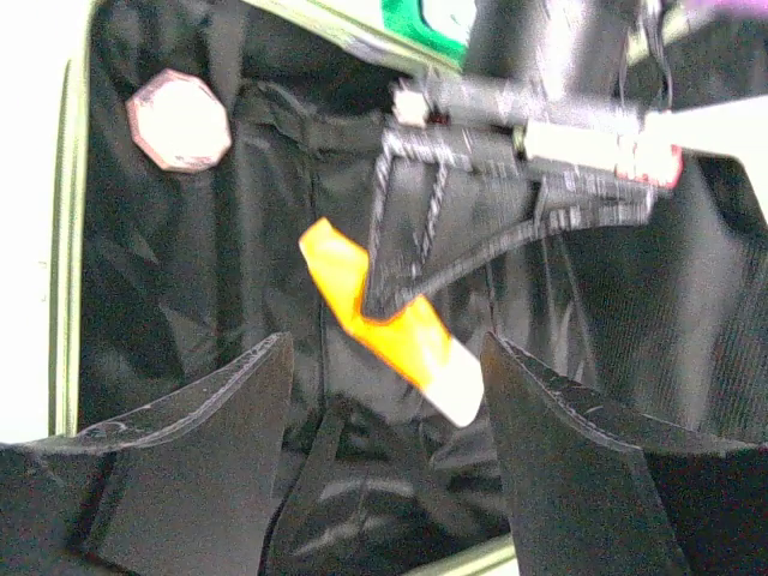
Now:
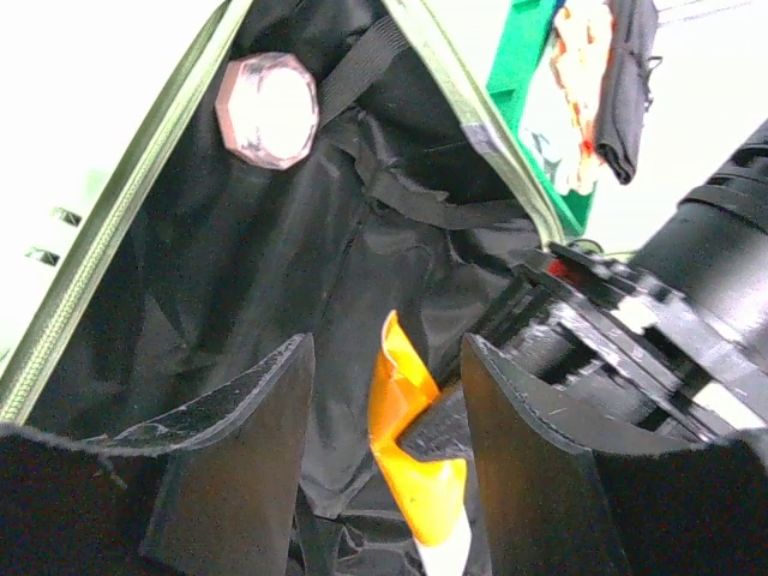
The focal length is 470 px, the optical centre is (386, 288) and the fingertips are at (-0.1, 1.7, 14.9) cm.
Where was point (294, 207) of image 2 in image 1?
[243, 187]
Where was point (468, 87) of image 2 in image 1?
[319, 10]
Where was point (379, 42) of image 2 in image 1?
[225, 18]
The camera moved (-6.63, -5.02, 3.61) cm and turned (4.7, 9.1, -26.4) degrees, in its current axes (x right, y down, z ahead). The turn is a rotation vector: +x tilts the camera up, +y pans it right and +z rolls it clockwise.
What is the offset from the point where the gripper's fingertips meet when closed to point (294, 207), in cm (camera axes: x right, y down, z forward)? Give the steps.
Same point in image 1: (243, 187)
Lens distortion: small
Corrected for the turn = (243, 187) rotated by (-4.7, -9.1, 26.4) degrees = (218, 149)
Disparity in x = 218 - 294 = -76 px
Pixels from centre = 218 - 386 = -168 px
Depth = (focal length * move right - pixels from centre * move ahead) / disparity = (470 * (-6.63) - (-168) * 3.61) / (-76) = (-3116.1 - (-606.48)) / (-76) = -2509.62 / (-76) = 33.0 cm
Right of the camera = (x - centre x) * depth / focal length = (294 - 386) * 33.0 / 470 = -6.5 cm
Down from the camera = (y - centre y) * depth / focal length = (207 - 288) * 33.0 / 470 = -5.7 cm
From the fingertips = (right, down, depth) - fingertips = (-6.5, -5.7, 33.0) - (-0.1, 1.7, 14.9) = (-6.4, -7.4, 18.1) cm
Between the fingers? no
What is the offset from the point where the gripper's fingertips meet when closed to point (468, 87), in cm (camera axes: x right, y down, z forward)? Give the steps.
Same point in image 1: (319, 10)
Lens distortion: small
Corrected for the turn = (319, 10) rotated by (-4.7, -9.1, 26.4) degrees = (368, 38)
Disparity in x = 368 - 468 = -100 px
Pixels from centre = 368 - 386 = -18 px
Depth = (focal length * move right - pixels from centre * move ahead) / disparity = (470 * (-6.63) - (-18) * 3.61) / (-100) = (-3116.1 - (-64.98)) / (-100) = -3051.12 / (-100) = 30.5 cm
Right of the camera = (x - centre x) * depth / focal length = (468 - 386) * 30.5 / 470 = 5.3 cm
Down from the camera = (y - centre y) * depth / focal length = (87 - 288) * 30.5 / 470 = -13.0 cm
From the fingertips = (right, down, depth) - fingertips = (5.3, -13.0, 30.5) - (-0.1, 1.7, 14.9) = (5.4, -14.7, 15.6) cm
Between the fingers? no
